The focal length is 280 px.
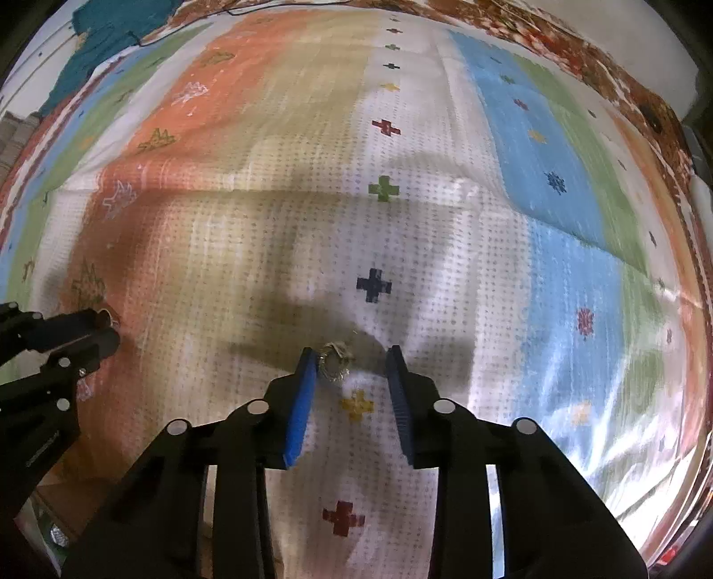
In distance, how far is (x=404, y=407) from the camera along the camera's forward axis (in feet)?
0.278

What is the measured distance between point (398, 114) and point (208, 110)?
0.506ft

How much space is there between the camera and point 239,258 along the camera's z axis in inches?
5.09

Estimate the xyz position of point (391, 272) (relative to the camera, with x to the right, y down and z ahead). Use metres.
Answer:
(0.017, -0.009, 0.129)

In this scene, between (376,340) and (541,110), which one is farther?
(541,110)

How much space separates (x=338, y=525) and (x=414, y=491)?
4.0 cm

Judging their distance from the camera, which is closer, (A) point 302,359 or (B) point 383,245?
(A) point 302,359

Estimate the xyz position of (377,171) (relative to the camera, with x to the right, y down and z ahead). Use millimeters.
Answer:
(12, -68, 145)

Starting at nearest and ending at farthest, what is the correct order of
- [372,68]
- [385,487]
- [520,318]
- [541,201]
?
1. [385,487]
2. [520,318]
3. [541,201]
4. [372,68]

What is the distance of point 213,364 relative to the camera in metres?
0.116

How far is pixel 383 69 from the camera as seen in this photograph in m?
0.189

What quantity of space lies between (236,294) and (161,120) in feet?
0.646

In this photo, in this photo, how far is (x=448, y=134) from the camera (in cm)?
16.4

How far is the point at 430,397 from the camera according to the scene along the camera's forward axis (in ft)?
0.278

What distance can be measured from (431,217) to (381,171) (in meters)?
0.039

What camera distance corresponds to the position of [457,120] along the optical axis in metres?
0.171

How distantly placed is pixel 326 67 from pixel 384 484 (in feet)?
1.000

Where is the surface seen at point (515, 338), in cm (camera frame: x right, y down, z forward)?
(8.2, 2.4, 12.3)

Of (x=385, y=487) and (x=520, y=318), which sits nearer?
(x=385, y=487)

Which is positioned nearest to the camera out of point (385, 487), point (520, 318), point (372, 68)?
point (385, 487)

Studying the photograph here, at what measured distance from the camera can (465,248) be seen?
0.133 m

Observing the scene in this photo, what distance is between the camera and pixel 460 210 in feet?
0.453

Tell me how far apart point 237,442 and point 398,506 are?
8.6 centimetres
